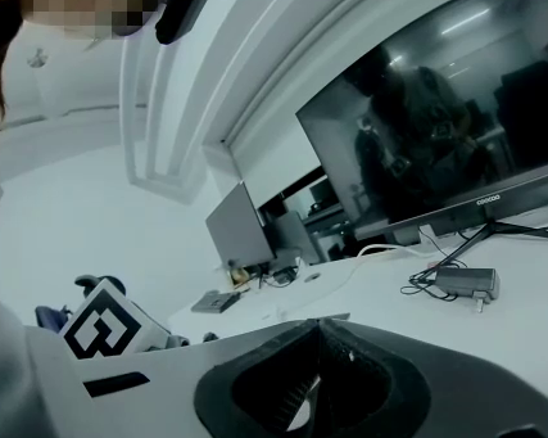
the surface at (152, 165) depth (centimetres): 171.0
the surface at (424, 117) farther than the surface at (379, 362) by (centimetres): 19.9
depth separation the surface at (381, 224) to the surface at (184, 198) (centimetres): 161.8
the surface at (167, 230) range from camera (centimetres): 183.8
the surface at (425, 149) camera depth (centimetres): 26.9
